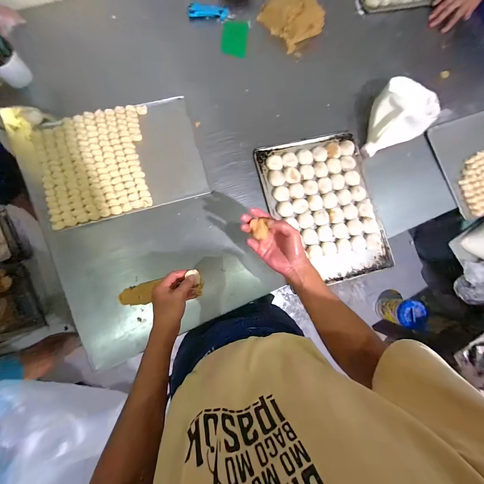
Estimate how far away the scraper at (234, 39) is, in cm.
78.7
